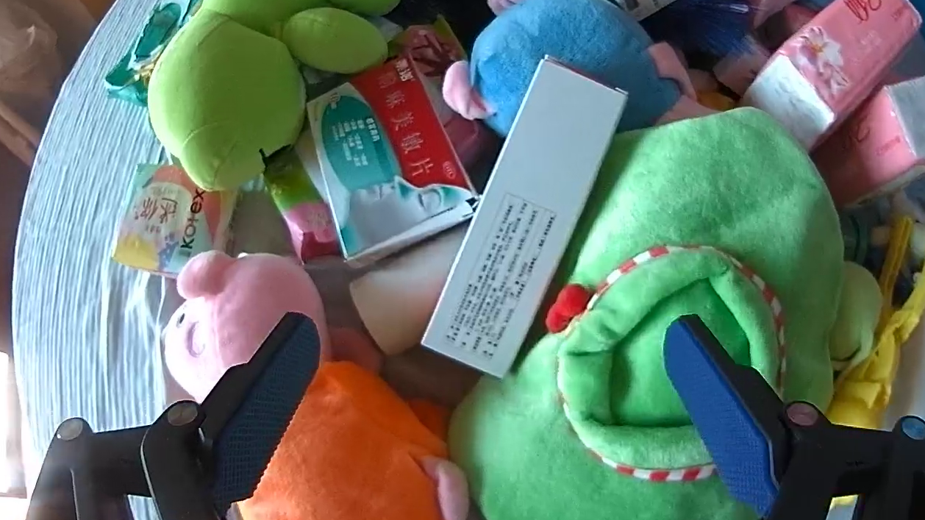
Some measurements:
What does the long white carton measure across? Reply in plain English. Around 39 millimetres, I'd say.
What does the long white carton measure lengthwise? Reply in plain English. It comes to about 131 millimetres.
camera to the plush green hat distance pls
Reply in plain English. I'd estimate 155 millimetres.
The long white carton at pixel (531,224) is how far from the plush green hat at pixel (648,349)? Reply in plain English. The distance is about 67 millimetres.
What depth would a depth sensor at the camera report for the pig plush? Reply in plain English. 155 millimetres from the camera.
